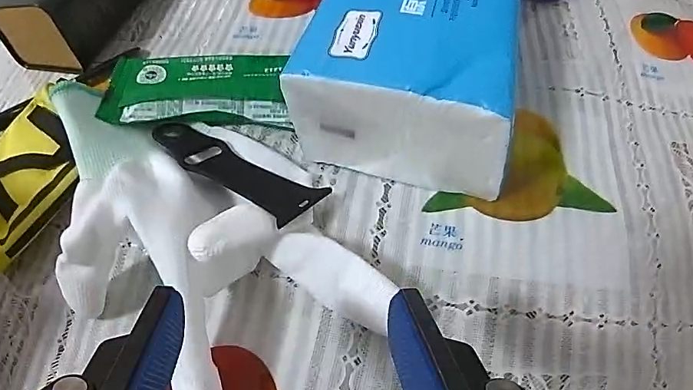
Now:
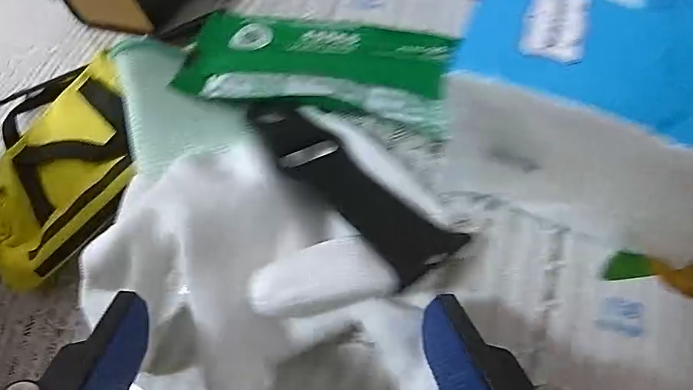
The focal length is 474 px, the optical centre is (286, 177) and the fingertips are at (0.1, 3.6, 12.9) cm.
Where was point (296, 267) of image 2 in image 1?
[212, 228]
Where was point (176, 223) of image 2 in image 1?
[126, 209]
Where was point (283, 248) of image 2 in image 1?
[200, 217]
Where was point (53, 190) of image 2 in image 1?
[14, 192]
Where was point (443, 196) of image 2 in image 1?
[303, 165]
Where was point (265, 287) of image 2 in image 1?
[197, 244]
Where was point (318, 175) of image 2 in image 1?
[212, 168]
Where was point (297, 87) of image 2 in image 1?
[190, 108]
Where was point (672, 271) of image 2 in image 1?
[487, 202]
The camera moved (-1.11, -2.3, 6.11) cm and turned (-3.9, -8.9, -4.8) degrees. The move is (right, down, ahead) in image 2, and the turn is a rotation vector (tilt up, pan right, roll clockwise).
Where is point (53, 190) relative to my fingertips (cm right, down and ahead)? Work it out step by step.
Match in image 1: (14, 192)
Lens distortion: too large to triangulate
Depth by eye ≈ 17.6 cm
Right of the camera ≈ -9.5 cm
Down from the camera ≈ 0.5 cm
Offset = (right, down, depth) − fingertips = (-9.5, 0.5, 17.6) − (0.1, 3.6, 12.9) = (-9.6, -3.1, 4.7) cm
Would closing now pinch that exact spot? no
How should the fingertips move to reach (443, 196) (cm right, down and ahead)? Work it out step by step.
Match in image 1: (303, 165)
Lens distortion: too large to triangulate
Depth by eye ≈ 14.9 cm
Right of the camera ≈ 5.2 cm
Down from the camera ≈ 0.6 cm
Offset = (right, down, depth) − fingertips = (5.2, 0.6, 14.9) − (0.1, 3.6, 12.9) = (5.1, -3.0, 2.0) cm
Would closing now pinch that exact spot? no
